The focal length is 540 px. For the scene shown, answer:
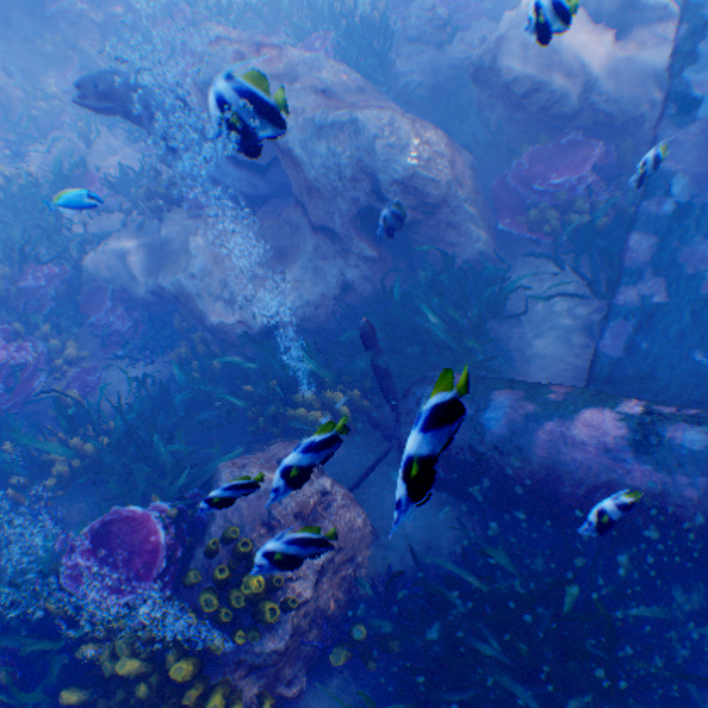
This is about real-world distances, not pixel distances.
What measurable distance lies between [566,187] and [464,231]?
147 centimetres

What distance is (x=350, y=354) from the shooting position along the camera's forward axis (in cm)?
828

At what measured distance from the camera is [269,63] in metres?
9.55

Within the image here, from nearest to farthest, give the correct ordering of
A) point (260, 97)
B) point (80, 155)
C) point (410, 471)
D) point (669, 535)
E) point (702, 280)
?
point (410, 471) < point (260, 97) < point (669, 535) < point (702, 280) < point (80, 155)

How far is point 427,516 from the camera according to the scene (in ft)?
20.2

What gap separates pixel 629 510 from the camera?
3.75m

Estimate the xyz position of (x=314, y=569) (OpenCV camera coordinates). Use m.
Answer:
(-0.39, 2.11, 5.07)

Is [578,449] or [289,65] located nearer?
[578,449]

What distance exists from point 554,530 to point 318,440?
385 centimetres

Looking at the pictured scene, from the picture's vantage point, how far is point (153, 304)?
1016cm

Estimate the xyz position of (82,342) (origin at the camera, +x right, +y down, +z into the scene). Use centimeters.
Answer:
(-507, -19, 987)

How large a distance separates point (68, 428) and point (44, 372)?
7.80 ft

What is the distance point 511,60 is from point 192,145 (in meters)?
4.76

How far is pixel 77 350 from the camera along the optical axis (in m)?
9.18

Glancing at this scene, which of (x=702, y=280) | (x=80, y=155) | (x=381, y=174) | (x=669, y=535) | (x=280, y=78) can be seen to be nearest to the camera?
(x=669, y=535)

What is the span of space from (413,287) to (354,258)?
3.25ft

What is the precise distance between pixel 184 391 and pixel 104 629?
3930 mm

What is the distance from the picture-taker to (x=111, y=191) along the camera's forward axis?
11816mm

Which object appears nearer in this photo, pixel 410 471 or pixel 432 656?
pixel 410 471

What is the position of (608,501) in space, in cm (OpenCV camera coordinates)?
(162, 96, 351)

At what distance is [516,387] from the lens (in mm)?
5825

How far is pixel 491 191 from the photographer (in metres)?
8.93

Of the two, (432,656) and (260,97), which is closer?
(260,97)
